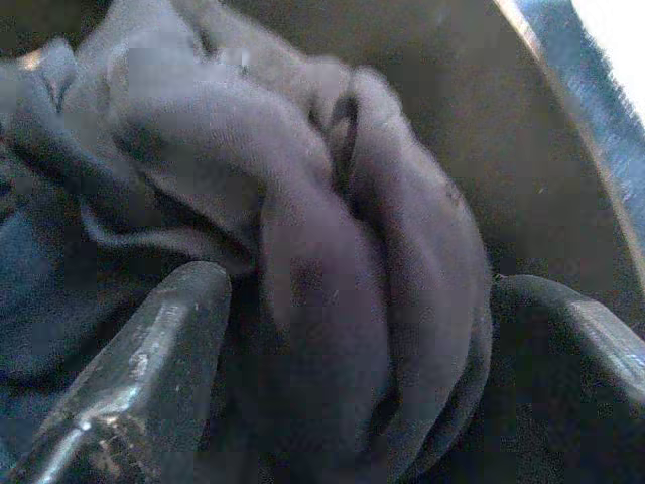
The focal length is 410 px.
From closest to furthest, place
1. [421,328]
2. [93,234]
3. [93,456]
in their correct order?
[93,456] < [421,328] < [93,234]

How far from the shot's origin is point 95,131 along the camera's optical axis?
0.360 feet

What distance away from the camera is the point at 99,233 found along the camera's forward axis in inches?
4.33

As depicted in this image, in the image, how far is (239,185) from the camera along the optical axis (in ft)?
0.320

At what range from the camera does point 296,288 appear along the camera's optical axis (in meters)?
0.091

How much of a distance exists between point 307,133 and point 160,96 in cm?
3.6

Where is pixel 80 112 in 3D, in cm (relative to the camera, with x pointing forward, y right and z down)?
(11.3, -6.8, -3.5)

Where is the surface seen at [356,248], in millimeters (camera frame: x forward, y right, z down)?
(90, 7, 2)

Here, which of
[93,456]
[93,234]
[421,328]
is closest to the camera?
[93,456]

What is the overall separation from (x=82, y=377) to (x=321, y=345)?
46mm

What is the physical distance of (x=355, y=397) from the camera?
3.52 inches

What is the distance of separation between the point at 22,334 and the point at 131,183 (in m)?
0.057

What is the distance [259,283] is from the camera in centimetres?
9.8

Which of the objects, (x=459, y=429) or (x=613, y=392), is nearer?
(x=613, y=392)

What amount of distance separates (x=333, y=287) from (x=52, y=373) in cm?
9.1

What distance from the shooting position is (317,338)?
9.0cm

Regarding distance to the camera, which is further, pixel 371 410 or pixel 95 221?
pixel 95 221

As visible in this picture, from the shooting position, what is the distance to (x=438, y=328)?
88 millimetres

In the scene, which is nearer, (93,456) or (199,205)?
(93,456)

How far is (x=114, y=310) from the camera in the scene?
117 millimetres

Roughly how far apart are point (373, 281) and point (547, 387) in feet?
0.129

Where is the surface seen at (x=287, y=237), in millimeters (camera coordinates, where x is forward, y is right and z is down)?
(92, -8, 0)

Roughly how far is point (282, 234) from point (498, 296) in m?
0.053
